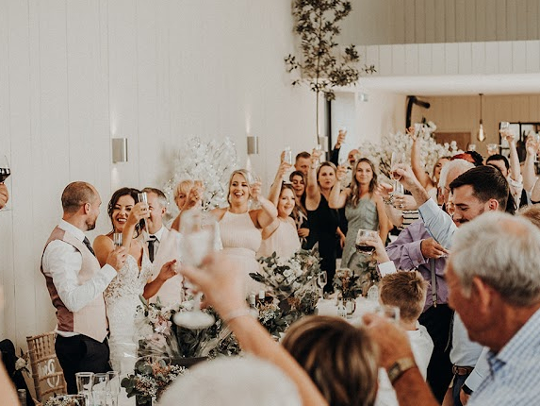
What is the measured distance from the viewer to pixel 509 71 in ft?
41.2

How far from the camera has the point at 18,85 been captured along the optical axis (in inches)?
247

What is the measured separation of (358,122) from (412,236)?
9790 millimetres

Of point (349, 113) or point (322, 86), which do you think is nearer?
point (322, 86)

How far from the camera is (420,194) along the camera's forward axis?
4420mm

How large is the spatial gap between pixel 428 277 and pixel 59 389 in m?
1.97

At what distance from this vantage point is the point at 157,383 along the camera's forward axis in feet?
11.9

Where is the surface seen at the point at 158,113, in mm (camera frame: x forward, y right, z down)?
(8387, -971, -776)

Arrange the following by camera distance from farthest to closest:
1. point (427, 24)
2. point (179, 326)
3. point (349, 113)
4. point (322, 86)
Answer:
point (427, 24)
point (349, 113)
point (322, 86)
point (179, 326)

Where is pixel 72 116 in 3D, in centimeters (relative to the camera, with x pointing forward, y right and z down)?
(695, -143, -62)

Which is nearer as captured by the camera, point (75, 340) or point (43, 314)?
point (75, 340)

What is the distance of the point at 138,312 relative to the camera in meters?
3.78

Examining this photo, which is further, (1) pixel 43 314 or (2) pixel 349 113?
(2) pixel 349 113

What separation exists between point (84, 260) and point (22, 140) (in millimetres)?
1554

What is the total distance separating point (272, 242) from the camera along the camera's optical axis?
7.15m

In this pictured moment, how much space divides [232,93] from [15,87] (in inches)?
164

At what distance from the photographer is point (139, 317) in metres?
3.72

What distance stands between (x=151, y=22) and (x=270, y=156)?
332 centimetres

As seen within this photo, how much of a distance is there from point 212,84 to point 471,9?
30.1 ft

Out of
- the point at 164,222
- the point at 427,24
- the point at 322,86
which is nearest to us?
the point at 164,222

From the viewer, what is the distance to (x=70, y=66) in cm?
694

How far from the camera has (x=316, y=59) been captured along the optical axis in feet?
40.1

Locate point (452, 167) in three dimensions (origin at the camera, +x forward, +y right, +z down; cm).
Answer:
(566, 108, -21)
